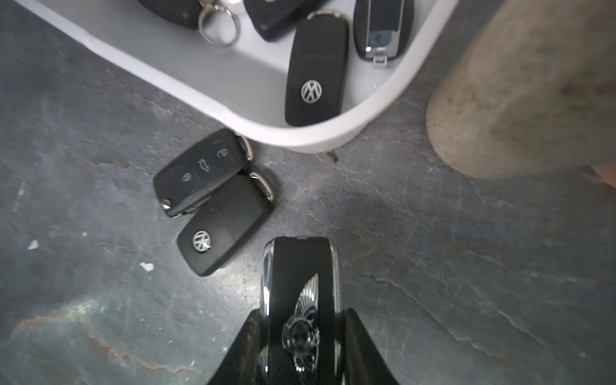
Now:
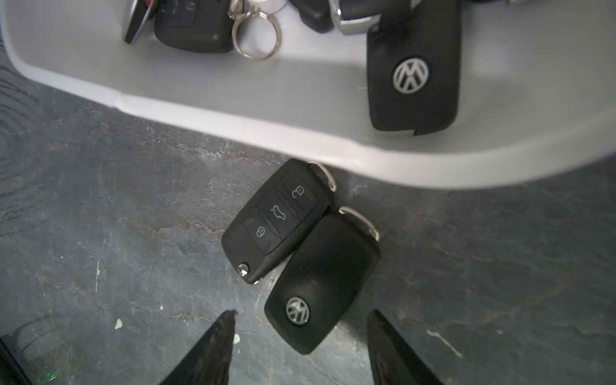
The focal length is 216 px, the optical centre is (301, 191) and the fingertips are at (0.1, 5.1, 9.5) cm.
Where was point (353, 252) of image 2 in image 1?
[251, 204]
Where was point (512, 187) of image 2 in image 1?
[360, 183]
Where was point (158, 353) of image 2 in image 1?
[72, 275]
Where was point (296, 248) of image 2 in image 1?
[211, 194]
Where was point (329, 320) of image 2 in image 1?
[224, 250]
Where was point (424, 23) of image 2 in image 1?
[323, 60]
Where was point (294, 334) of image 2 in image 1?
[195, 258]
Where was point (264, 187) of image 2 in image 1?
[198, 144]
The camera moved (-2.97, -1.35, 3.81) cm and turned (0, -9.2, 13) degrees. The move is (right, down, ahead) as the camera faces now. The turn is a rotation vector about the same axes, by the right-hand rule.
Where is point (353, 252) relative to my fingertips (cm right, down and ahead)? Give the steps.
In image 1: (251, 204)
Lens distortion: small
With the camera's turn undone = (251, 204) rotated by (0, 9.2, -13) degrees = (290, 211)
Disparity in x = 290 - 353 = -63 px
Pixels from centre = 290 - 301 = -11 px
Depth = (focal length * move right - pixels from centre * move ahead) / disparity = (216 * (-2.97) - (-11) * 3.81) / (-63) = (-641.52 - (-41.91)) / (-63) = -599.61 / (-63) = 9.5 cm
Right of the camera: about 2.3 cm
Down from the camera: about 2.5 cm
From the fingertips = (right, down, depth) - fingertips = (2.3, 2.5, 9.5) - (0.1, 5.1, 9.5) = (2.2, -2.6, 0.0) cm
If I closed now, would that point be between the fingertips? no
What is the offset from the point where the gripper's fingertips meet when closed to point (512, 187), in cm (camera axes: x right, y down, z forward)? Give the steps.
In image 1: (360, 183)
Lens distortion: small
With the camera's turn undone = (360, 183) rotated by (0, 9.2, -13) degrees = (395, 165)
Disparity in x = 395 - 512 = -117 px
Pixels from centre = 395 - 301 = 94 px
Depth = (focal length * move right - pixels from centre * move ahead) / disparity = (216 * (-2.97) - 94 * 3.81) / (-117) = (-641.52 - 358.14) / (-117) = -999.66 / (-117) = 8.5 cm
Right of the camera = (x - centre x) * depth / focal length = (512 - 301) * 8.5 / 216 = 8.3 cm
Down from the camera = (y - centre y) * depth / focal length = (187 - 191) * 8.5 / 216 = -0.2 cm
From the fingertips = (right, down, depth) - fingertips = (8.3, -0.2, 8.5) - (0.1, 5.1, 9.5) = (8.2, -5.3, -1.0) cm
If I closed now, would that point be between the fingertips? no
